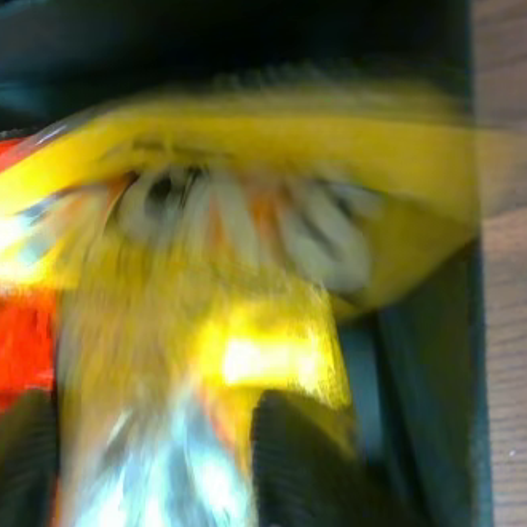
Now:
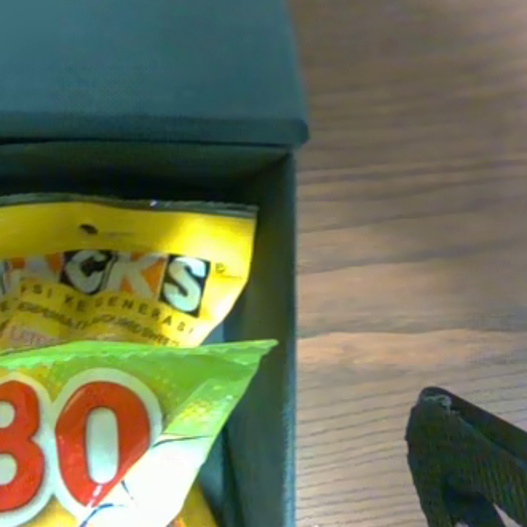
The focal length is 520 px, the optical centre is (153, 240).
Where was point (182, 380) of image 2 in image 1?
moved
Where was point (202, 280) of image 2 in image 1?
moved
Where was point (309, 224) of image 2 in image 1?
[482, 59]
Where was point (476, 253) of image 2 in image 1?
out of view
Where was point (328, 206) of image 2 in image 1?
[512, 28]
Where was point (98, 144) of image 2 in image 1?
out of view
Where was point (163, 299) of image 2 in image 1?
moved
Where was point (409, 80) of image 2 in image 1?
out of view
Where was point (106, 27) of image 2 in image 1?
out of view
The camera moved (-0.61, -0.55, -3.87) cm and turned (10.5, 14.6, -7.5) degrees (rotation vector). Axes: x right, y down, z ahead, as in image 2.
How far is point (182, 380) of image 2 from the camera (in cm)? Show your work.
In image 1: it moved, so can't triangulate
Estimated depth ≈ 10.8 cm
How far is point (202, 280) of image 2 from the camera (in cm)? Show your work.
In image 1: it moved, so can't triangulate
Estimated depth ≈ 16.9 cm
